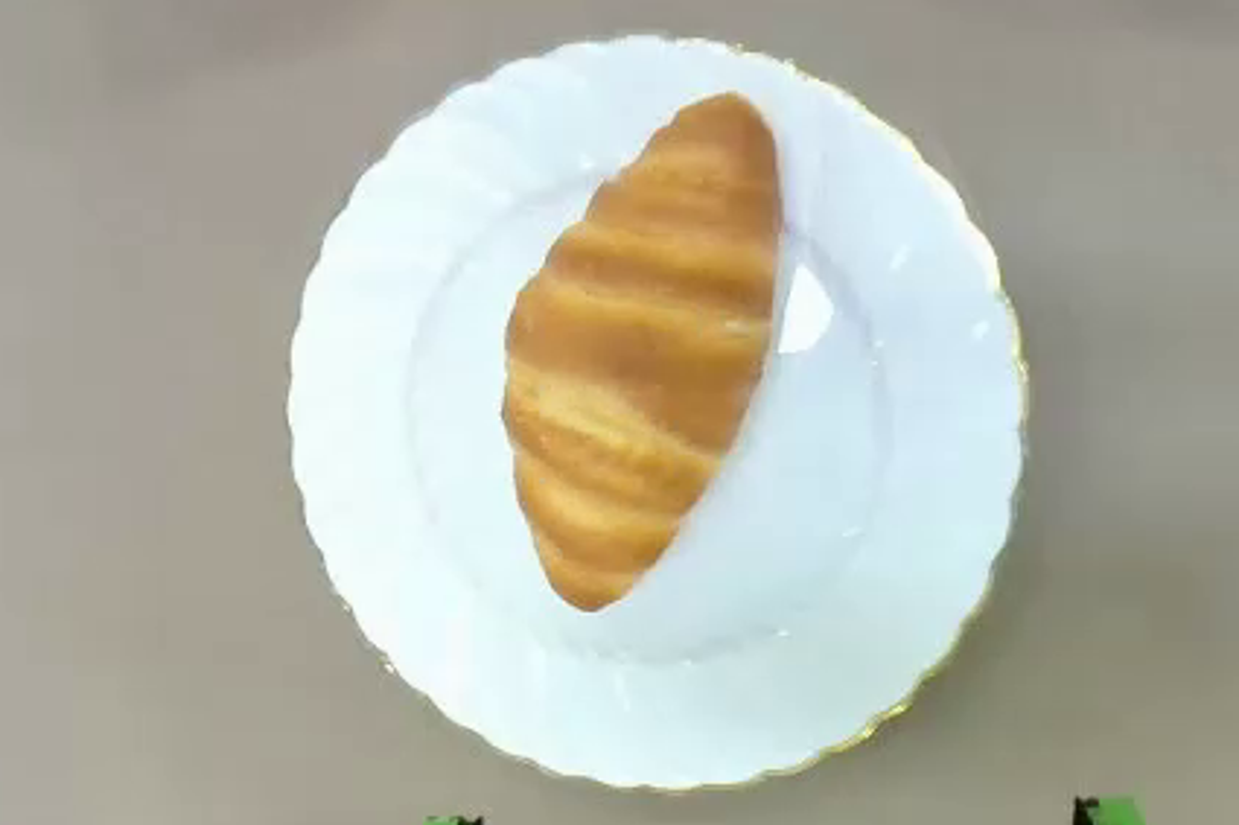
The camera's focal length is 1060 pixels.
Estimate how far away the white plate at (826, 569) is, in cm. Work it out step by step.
Physical span ≈ 21.6 cm
Edges: (634, 786), (678, 41)
Span in pixels = √((678 − 634)² + (786 − 41)²) = 746 px
Distance = focal length × physical span ÷ span in pixels = 1060 × 21.6 ÷ 746 = 30.7 cm
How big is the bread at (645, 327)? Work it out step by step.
Physical span ≈ 12.8 cm
Edges: (537, 544), (755, 109)
Span in pixels = √((755 − 537)² + (544 − 109)²) = 487 px
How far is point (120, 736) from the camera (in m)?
0.369
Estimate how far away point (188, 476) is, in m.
0.335
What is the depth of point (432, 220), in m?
0.286
